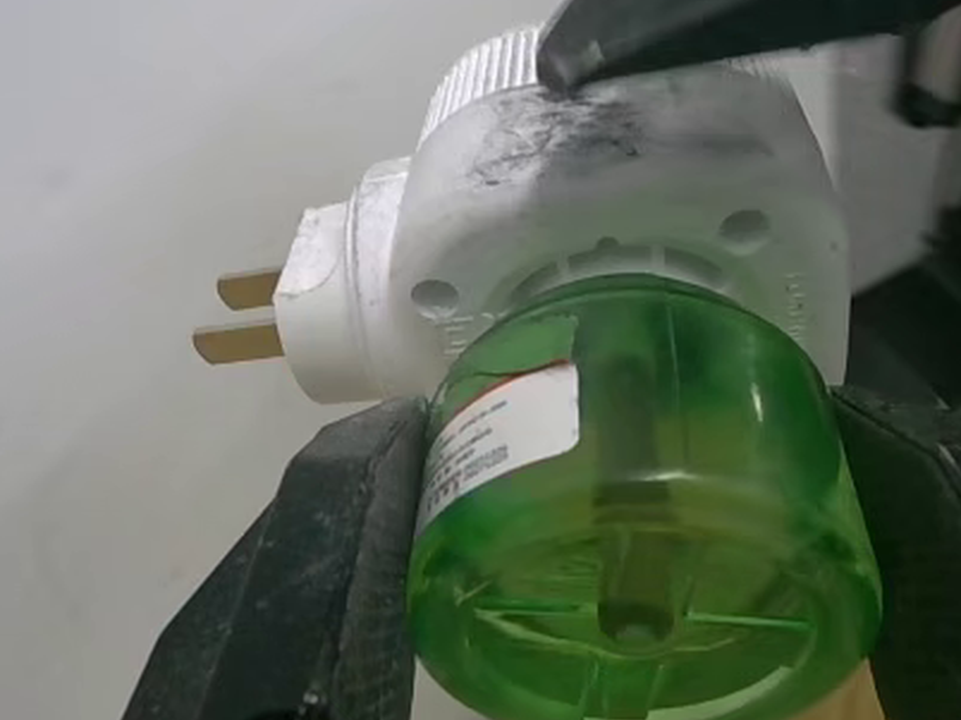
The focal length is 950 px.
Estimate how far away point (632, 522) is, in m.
0.072
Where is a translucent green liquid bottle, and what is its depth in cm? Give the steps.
Location: (641, 560)
Edges: (421, 510), (859, 510)
Size in pixels = 859 - 421 = 438 px
True size ~ 3.6 cm
Depth = focal length * true size / size in pixels = 950 * 3.6 / 438 = 7.8 cm
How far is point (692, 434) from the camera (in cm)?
7.5
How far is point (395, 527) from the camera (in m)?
0.079
